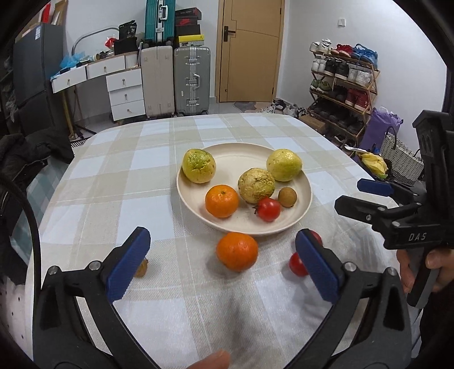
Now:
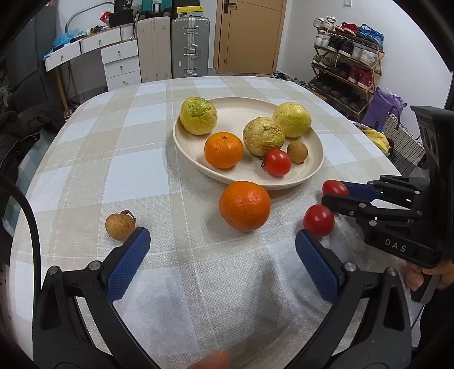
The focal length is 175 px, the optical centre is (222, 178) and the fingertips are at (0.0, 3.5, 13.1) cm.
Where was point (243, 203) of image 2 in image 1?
[235, 251]
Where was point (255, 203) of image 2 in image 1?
[244, 251]
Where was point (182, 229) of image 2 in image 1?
[185, 268]
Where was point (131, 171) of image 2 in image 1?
[140, 216]
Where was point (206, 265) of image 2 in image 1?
[205, 297]
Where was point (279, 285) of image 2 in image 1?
[266, 313]
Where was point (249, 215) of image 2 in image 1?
[240, 259]
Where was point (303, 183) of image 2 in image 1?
[291, 227]
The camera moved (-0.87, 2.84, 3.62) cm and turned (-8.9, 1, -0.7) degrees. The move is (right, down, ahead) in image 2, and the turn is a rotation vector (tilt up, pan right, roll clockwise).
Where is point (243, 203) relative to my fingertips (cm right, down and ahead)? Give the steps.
In image 1: (235, 251)
Lens distortion: too large to triangulate
Depth by eye ≈ 14.5 cm
Right of the camera = (x − centre x) × depth ÷ focal length = (243 − 222) × 14.5 ÷ 175 = 1.7 cm
Down from the camera = (y − centre y) × depth ÷ focal length = (203 − 178) × 14.5 ÷ 175 = 2.1 cm
Offset = (right, down, depth) − fingertips = (1.7, 2.1, 14.5) − (0.0, 3.5, 13.1) = (1.7, -1.4, 1.4) cm
Between the fingers? no
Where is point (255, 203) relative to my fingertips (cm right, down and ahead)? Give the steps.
In image 1: (244, 251)
Lens distortion: too large to triangulate
Depth by eye ≈ 14.5 cm
Right of the camera = (x − centre x) × depth ÷ focal length = (255 − 222) × 14.5 ÷ 175 = 2.7 cm
Down from the camera = (y − centre y) × depth ÷ focal length = (203 − 178) × 14.5 ÷ 175 = 2.1 cm
Offset = (right, down, depth) − fingertips = (2.7, 2.1, 14.5) − (0.0, 3.5, 13.1) = (2.7, -1.4, 1.4) cm
Between the fingers? no
